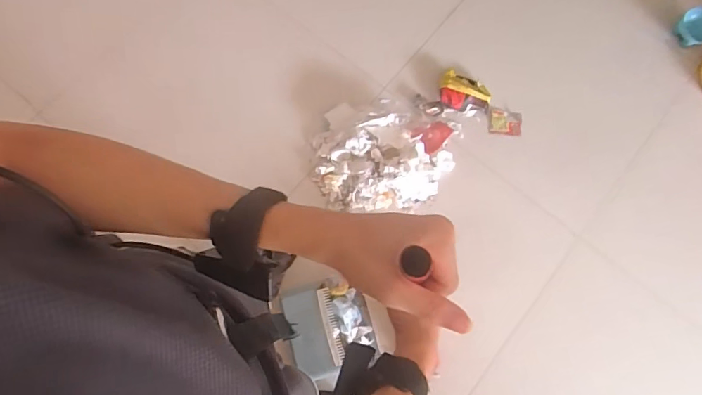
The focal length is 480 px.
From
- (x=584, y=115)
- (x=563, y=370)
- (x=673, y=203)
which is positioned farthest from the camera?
(x=584, y=115)

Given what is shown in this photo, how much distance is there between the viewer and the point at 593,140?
1773mm

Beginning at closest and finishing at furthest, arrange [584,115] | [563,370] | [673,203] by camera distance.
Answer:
[563,370] < [673,203] < [584,115]

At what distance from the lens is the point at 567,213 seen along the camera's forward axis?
1.614 metres

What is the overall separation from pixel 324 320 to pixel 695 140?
142.8cm

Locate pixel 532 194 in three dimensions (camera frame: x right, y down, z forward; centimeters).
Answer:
(60.9, -1.1, 161.3)

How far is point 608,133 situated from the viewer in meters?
1.793

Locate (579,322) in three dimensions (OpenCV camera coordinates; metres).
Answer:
(0.720, 0.394, 1.520)

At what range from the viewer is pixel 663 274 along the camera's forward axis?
1572 millimetres

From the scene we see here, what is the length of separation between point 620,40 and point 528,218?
837mm

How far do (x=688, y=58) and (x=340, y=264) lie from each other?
194.7 cm

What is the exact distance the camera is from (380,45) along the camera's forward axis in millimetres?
1914

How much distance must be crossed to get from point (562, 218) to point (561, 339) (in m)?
0.392

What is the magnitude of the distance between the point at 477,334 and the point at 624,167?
0.816 metres

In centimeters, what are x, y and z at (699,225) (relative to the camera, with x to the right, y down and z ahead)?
(116.6, 9.5, 161.2)

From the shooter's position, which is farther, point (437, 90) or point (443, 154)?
point (437, 90)

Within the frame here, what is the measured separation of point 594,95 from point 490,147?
557 mm

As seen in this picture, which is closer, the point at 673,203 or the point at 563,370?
the point at 563,370

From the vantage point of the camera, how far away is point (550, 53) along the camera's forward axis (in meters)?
1.874

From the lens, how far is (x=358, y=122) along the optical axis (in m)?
1.546

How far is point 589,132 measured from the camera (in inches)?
70.14

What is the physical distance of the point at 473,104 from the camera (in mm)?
1625

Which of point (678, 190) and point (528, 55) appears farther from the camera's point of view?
point (528, 55)
